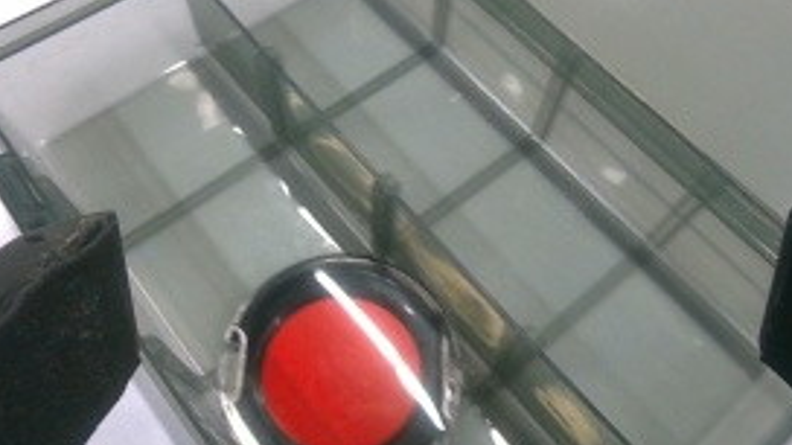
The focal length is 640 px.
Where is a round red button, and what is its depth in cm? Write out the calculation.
Position in the image: (339, 399)
Edge pixels: (263, 379), (400, 379)
Size in the image = 400 - 263 = 137 px
True size ≈ 3.4 cm
Depth = focal length · true size / size in the image = 640 · 3.4 / 137 = 15.9 cm
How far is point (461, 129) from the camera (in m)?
0.204
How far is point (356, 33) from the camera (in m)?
0.220
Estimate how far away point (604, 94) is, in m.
0.173
